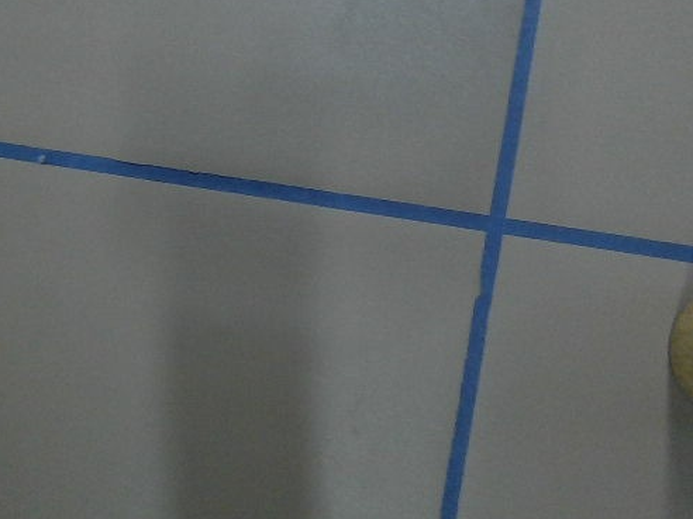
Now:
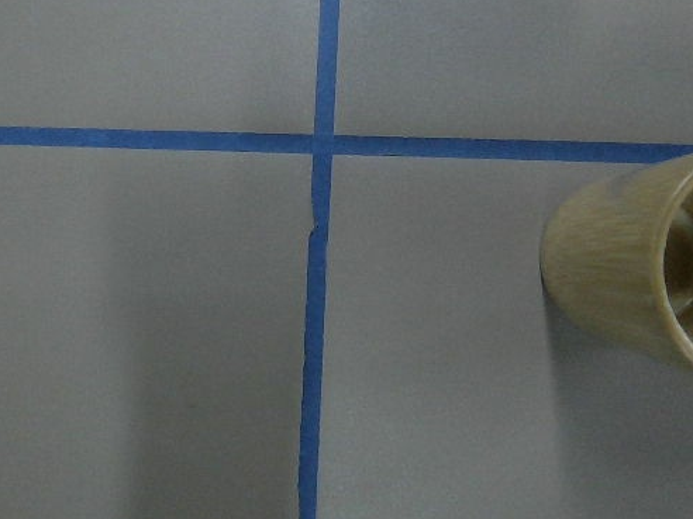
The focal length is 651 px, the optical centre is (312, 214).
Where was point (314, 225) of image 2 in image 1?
[480, 293]
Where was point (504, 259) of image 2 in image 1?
[640, 341]
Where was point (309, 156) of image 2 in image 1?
[482, 233]
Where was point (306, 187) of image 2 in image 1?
[476, 259]
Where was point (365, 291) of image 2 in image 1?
[517, 354]
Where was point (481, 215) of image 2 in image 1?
[624, 302]
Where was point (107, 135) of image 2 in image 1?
[308, 193]
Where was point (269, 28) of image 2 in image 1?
[460, 119]
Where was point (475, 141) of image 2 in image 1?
[626, 238]
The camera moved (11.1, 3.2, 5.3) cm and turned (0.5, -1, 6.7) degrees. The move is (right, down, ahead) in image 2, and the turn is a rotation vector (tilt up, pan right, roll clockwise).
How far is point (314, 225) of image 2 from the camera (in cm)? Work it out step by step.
Same point in image 1: (480, 293)
Lens distortion: small
With the camera's turn undone = (480, 293) rotated by (-0.5, 1, -6.7) degrees = (501, 278)
Parallax in x = 501 − 314 = 187 px
Pixels from centre = 501 − 312 = 189 px
Depth = (focal length × move right − pixels from centre × move ahead) ÷ parallax = (651 × 11.1 − 189 × 5.3) ÷ 187 = (7226.1 − 1001.7) ÷ 187 = 6224.4 ÷ 187 = 33.3 cm
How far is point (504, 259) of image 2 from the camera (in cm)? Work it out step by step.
Same point in image 1: (640, 341)
Lens distortion: small
With the camera's turn undone = (640, 341) rotated by (-0.5, 1, -6.7) degrees = (668, 308)
Parallax in x = 668 − 504 = 164 px
Pixels from centre = 668 − 312 = 356 px
Depth = (focal length × move right − pixels from centre × move ahead) ÷ parallax = (651 × 11.1 − 356 × 5.3) ÷ 164 = (7226.1 − 1886.8) ÷ 164 = 5339.3 ÷ 164 = 32.6 cm
